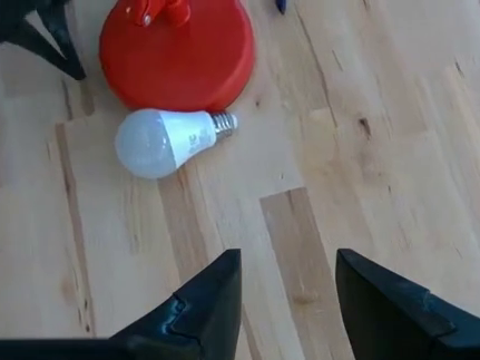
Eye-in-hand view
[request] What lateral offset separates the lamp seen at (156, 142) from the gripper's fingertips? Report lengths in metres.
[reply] 0.092 metres to the left, roughly.
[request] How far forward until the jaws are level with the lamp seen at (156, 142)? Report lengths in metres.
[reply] 0.191 metres ahead.
